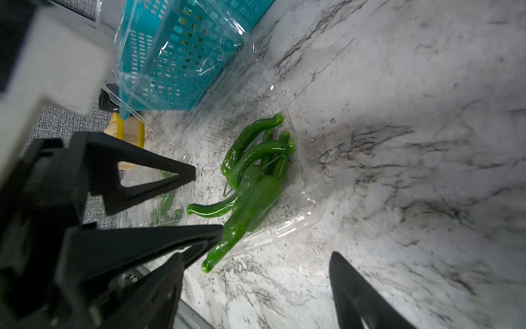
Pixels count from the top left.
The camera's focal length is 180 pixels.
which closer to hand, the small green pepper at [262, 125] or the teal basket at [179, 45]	the small green pepper
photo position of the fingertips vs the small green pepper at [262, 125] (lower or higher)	lower
